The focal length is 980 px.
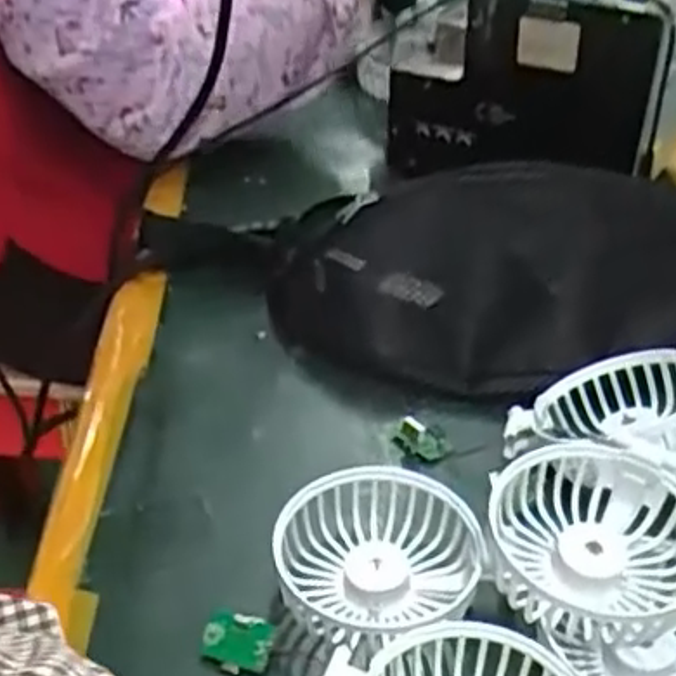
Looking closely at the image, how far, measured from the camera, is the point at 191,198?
30.00 inches

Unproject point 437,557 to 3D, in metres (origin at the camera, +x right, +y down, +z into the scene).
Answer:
(0.046, 0.101, 0.441)

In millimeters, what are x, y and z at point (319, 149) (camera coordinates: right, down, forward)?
(-16, -165, 883)

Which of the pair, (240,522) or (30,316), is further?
(30,316)

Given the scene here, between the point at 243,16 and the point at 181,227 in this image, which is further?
the point at 243,16

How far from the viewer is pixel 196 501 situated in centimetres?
47.1

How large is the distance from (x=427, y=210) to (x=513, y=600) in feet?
0.842

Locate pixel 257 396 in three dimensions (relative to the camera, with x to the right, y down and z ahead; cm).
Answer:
(-4.6, 3.3, 55.2)

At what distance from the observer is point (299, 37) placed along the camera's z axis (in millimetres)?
768

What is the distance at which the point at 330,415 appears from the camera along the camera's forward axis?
0.534 metres

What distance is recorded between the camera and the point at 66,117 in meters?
0.766

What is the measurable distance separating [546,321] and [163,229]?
0.838ft

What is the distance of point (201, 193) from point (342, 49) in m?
0.165

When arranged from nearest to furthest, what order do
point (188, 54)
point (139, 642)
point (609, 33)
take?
point (139, 642) → point (609, 33) → point (188, 54)

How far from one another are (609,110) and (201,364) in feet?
1.009

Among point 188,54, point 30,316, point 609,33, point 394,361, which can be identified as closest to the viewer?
point 394,361

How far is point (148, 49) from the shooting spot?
0.710 meters

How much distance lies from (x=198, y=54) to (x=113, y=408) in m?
0.303

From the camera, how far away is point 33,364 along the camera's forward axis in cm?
94.3

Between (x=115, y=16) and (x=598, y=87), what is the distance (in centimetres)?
34.9

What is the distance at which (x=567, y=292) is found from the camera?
1.793 feet

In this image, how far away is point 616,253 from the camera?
0.554 metres

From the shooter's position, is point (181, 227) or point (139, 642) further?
point (181, 227)
